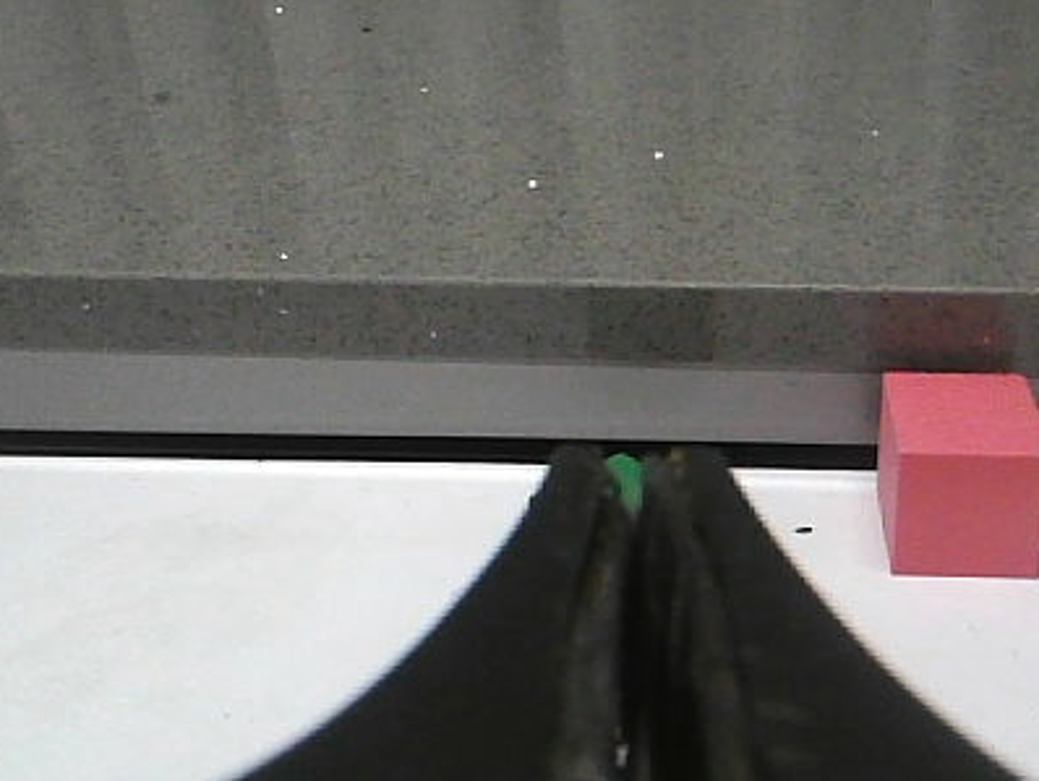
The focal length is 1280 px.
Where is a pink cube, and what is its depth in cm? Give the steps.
Pixel: (967, 455)
Edges: (965, 374), (965, 575)
Span in pixels = 575 - 374 = 201 px
Physical span ~ 8.2 cm
Distance = focal length * physical span / span in pixels = 1280 * 8.2 / 201 = 52.2 cm
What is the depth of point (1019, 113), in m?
0.743
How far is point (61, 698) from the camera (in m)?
0.474
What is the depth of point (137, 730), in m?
0.459
